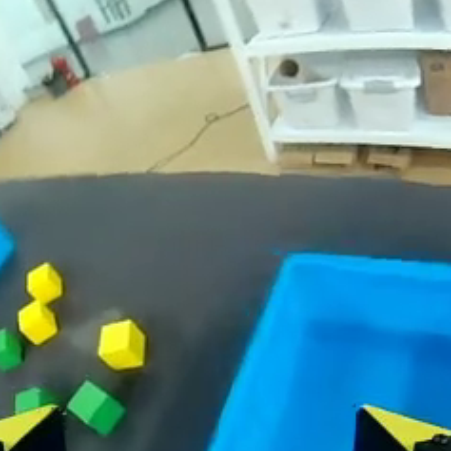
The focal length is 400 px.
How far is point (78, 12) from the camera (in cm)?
326.5
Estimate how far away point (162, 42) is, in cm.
332.7
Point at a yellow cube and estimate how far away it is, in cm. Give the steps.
Location: (124, 343)
Opposite edges: (122, 320), (122, 370)
Span in pixels = 370 - 320 = 50 px
True span ≈ 4.4 cm
Distance = focal length * true span / span in pixels = 400 * 4.4 / 50 = 35.2 cm
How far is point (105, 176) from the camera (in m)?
0.60
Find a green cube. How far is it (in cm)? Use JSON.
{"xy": [94, 408], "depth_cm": 29.5}
